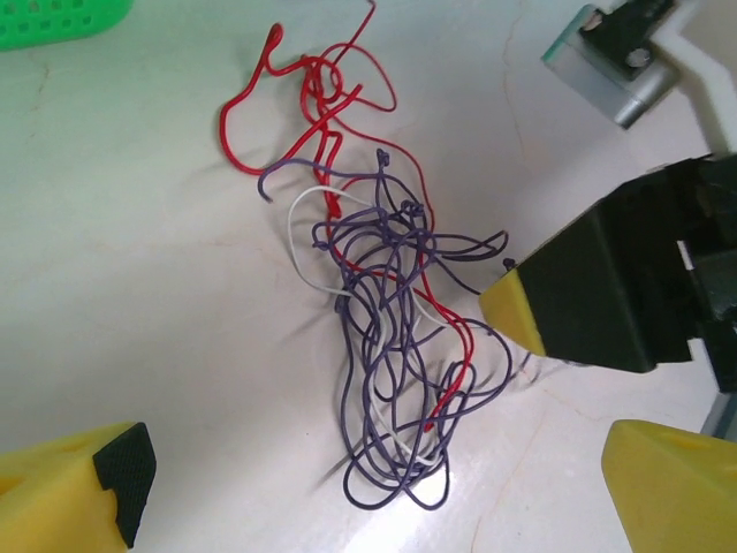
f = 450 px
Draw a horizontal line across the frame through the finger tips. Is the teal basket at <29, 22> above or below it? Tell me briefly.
In the frame, the teal basket at <29, 22> is above the finger tips.
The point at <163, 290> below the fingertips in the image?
No.
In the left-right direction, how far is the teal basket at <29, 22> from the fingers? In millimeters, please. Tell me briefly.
Just about 126 mm left.
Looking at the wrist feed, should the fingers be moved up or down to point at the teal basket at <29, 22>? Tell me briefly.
The gripper should go up.
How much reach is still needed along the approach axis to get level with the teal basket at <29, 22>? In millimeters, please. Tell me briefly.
Approx. 117 mm.
